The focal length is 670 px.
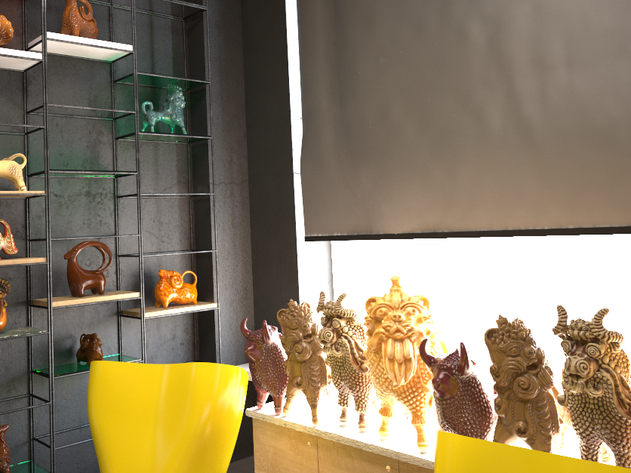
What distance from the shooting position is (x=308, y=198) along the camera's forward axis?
3.84 m

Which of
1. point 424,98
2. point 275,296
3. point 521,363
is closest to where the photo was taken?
point 521,363

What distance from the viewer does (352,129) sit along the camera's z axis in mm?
3537

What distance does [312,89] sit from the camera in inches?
149

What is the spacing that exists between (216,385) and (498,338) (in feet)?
3.45

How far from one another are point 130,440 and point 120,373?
10.1 inches

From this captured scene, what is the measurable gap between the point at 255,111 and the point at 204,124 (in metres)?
0.34

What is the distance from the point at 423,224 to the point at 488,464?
5.91 feet

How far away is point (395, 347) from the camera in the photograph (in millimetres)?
2501

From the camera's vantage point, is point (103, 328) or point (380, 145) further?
point (103, 328)

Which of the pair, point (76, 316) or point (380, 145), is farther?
point (76, 316)

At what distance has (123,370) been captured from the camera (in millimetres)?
2699

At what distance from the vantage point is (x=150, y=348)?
3.96m

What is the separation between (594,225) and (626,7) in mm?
842

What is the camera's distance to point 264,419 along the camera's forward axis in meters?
3.17

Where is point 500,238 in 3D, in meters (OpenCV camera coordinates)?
(0.90, 0.01, 3.26)

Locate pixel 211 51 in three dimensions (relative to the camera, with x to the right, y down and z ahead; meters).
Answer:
(-0.64, -1.15, 4.06)

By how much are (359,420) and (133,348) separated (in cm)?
162

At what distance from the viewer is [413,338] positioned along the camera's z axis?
251 centimetres

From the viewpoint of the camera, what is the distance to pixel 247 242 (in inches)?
166

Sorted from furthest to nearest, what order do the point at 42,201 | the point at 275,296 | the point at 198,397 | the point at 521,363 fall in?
the point at 275,296 > the point at 42,201 > the point at 198,397 > the point at 521,363

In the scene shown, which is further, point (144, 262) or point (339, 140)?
point (144, 262)

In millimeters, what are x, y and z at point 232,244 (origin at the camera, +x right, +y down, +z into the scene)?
(-516, 45, 4144)
